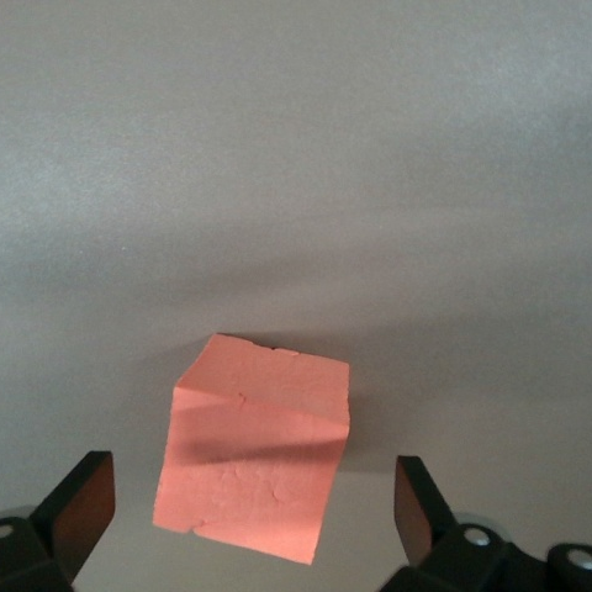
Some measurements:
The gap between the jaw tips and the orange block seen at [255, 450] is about 10 mm.
